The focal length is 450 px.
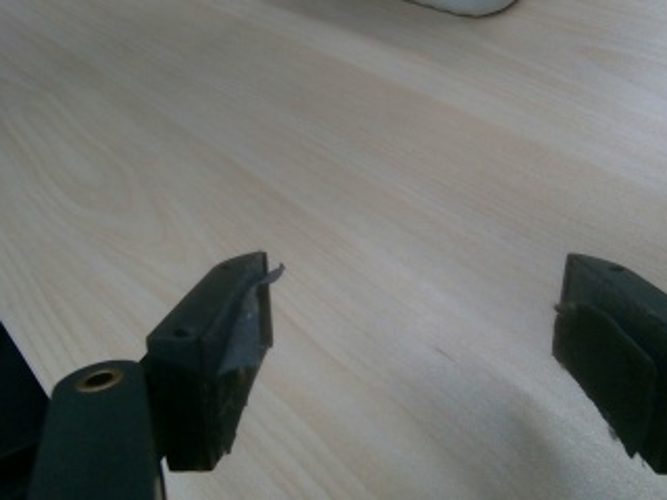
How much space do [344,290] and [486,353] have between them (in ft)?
0.174

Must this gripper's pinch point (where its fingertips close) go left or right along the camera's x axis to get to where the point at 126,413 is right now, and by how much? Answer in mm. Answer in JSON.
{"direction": "left", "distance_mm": 46}

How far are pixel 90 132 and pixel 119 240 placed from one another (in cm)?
8.2

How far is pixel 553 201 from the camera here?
16.3cm

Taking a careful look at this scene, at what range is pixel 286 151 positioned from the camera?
0.207 meters

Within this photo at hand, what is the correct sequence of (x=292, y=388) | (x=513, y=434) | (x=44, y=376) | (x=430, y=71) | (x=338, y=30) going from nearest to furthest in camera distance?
(x=513, y=434), (x=292, y=388), (x=44, y=376), (x=430, y=71), (x=338, y=30)

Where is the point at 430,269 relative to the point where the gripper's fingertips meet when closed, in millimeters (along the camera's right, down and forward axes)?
(16, 1, 48)

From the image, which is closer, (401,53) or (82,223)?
(82,223)

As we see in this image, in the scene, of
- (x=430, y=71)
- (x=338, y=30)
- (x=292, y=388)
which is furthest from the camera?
(x=338, y=30)

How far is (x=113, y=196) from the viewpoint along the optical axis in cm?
21.4

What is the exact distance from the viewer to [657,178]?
0.158m

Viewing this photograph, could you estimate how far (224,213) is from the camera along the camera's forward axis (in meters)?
0.194

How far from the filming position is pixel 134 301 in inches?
7.08

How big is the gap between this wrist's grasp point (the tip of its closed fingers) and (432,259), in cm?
5.3

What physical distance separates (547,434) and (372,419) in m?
0.050

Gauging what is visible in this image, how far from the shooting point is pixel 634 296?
0.234ft

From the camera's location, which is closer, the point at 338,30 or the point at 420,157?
the point at 420,157

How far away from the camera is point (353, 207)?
0.182m

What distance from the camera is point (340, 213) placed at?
0.181m

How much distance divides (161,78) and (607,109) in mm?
227

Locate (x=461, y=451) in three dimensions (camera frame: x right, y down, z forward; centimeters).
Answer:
(3.7, 5.7, 12.6)

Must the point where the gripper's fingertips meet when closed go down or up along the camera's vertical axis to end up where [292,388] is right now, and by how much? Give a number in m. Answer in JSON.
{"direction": "down", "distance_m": 0.038}

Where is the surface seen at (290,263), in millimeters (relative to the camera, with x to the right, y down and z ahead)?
(-16, 5, 174)

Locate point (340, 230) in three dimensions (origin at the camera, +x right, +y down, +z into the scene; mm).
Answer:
(3, -8, 177)

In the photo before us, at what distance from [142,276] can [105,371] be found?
4.82 inches

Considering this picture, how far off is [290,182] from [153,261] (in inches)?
2.52

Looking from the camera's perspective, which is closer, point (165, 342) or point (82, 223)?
point (165, 342)
